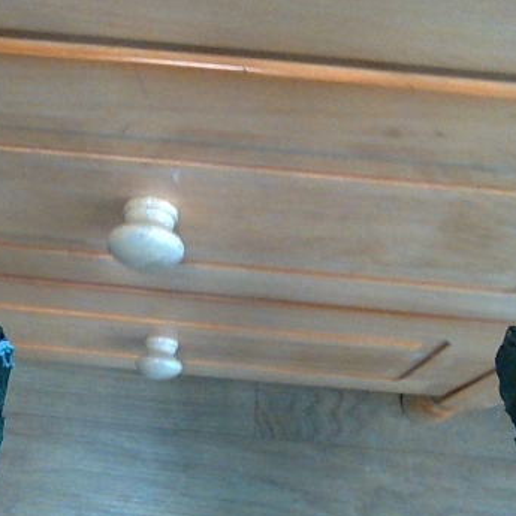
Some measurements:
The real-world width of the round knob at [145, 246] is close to 0.020m.
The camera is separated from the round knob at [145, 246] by 0.187m.
